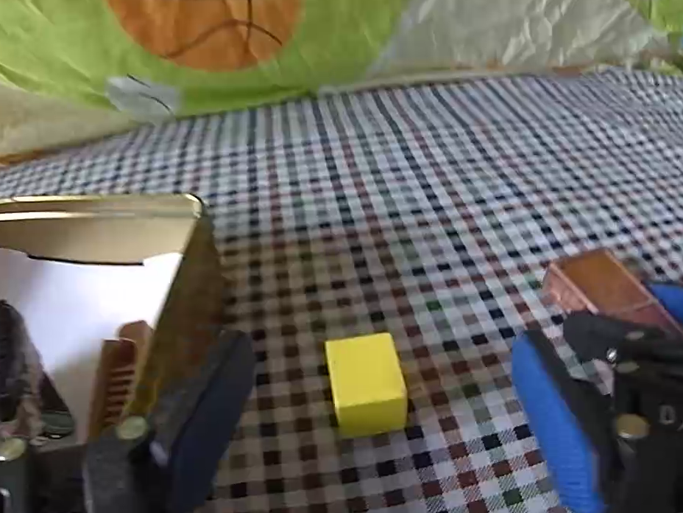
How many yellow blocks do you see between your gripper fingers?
Just one.
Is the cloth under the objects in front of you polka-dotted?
No, the cloth has a checked pattern rather than polka dots.
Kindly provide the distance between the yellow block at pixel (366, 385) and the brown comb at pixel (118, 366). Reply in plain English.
It's about 10.2 cm.
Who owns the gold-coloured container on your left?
I can't tell from the photo who owns the gold-coloured container.
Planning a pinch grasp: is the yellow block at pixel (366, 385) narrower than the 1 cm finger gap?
No
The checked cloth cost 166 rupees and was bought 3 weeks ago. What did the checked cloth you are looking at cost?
The checked cloth cost 166 rupees.
